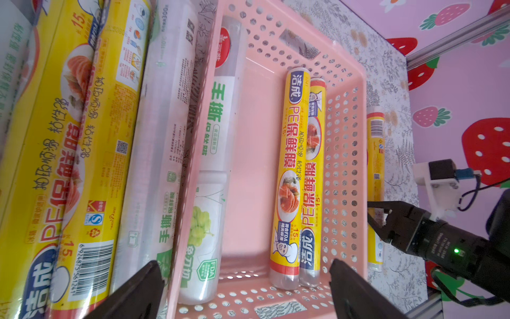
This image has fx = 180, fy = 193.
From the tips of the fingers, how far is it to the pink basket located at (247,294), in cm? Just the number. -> 15.0
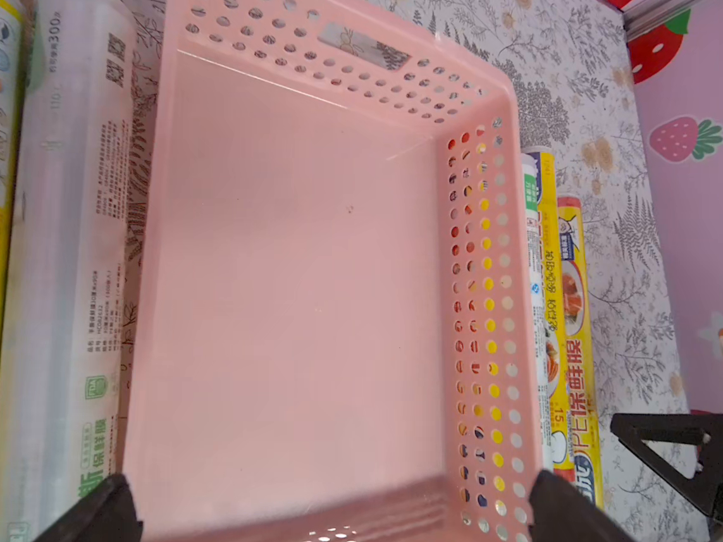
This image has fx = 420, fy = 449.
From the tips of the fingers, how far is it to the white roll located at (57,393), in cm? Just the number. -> 14.7
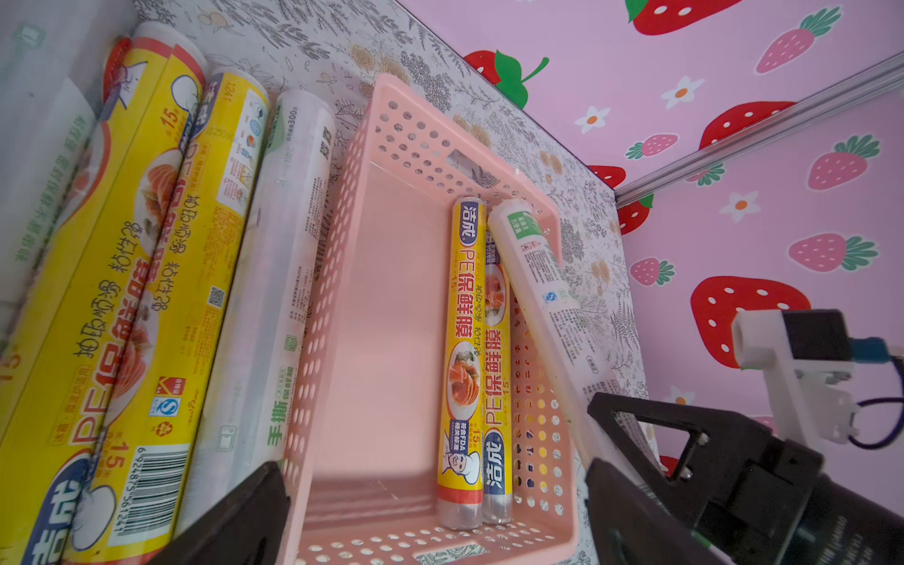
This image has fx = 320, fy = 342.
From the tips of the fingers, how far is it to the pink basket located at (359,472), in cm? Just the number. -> 18.7
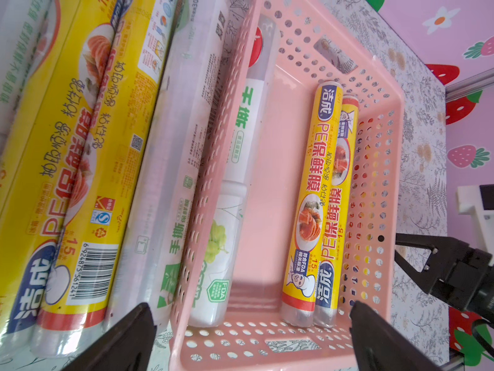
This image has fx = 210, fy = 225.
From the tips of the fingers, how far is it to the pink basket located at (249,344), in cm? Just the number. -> 11.6
